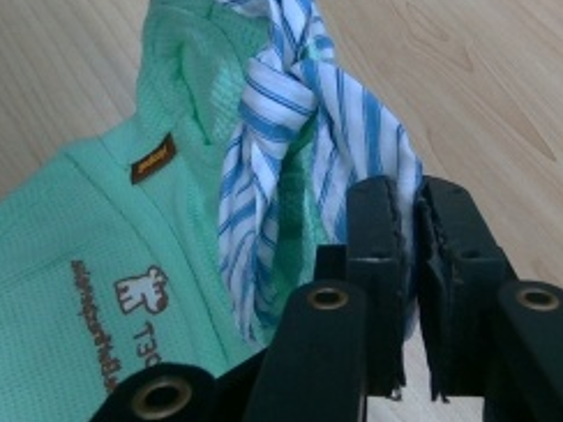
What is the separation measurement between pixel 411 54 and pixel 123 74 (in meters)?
0.16

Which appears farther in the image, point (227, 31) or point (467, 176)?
point (467, 176)

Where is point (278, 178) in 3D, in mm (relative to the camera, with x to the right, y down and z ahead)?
(0, -7, 106)

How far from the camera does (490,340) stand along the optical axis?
7.1cm

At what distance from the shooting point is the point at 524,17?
296 millimetres

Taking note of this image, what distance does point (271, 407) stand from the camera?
54 mm

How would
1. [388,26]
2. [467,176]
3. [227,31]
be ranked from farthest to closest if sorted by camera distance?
[388,26]
[467,176]
[227,31]

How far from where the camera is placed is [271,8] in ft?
0.34

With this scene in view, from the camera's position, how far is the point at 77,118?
0.899 feet

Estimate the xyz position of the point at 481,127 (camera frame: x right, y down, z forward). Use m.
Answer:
(0.113, -0.047, 0.270)

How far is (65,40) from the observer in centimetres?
29.1

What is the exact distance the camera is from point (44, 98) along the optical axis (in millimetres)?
278

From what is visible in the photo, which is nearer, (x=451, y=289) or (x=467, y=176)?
(x=451, y=289)

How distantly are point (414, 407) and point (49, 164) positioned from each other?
20.9cm

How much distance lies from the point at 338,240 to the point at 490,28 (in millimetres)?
259

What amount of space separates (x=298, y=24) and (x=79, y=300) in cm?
17.5

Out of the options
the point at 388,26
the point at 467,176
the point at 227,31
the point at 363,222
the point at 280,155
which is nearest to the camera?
the point at 363,222

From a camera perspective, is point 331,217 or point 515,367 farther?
point 331,217

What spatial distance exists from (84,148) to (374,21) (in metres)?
0.18

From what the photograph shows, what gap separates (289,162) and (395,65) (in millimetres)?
201

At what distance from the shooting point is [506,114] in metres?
0.27

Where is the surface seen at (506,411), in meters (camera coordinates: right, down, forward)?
(0.031, 0.028, 0.067)

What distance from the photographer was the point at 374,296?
74 millimetres
